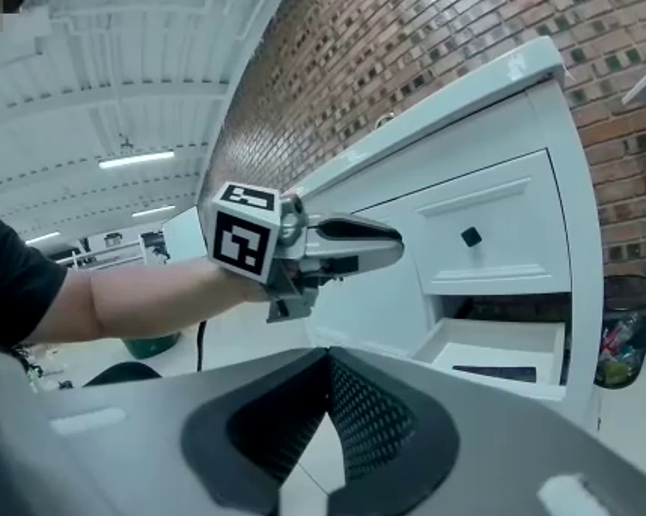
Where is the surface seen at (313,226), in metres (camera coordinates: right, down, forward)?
(-0.010, -0.036, 0.260)

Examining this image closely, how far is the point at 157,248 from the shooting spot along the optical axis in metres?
4.620

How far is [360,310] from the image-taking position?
0.678 m

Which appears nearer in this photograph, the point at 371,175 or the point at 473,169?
the point at 473,169

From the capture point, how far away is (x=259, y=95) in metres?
1.793

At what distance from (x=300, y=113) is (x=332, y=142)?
0.414 m

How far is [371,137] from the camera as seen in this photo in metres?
0.428

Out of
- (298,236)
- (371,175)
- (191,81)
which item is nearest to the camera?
(298,236)

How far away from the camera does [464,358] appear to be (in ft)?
1.360

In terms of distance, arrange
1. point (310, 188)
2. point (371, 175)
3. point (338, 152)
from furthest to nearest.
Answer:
point (338, 152) → point (310, 188) → point (371, 175)

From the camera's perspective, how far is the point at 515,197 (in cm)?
28.4

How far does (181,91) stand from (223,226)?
10.862 ft

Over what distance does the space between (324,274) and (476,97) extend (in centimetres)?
34.3

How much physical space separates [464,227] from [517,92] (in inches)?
9.51

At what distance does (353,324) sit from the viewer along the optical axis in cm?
73.0

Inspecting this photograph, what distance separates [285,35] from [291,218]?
1971 millimetres

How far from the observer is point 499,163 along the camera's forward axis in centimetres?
29.2

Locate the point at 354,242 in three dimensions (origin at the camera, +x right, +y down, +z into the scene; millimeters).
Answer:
(32, -15, 228)

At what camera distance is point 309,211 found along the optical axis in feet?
2.465

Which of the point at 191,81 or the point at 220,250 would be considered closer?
the point at 220,250

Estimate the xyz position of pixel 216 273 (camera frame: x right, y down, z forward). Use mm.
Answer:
(-120, 18, 243)

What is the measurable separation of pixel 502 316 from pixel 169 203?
18.767 ft
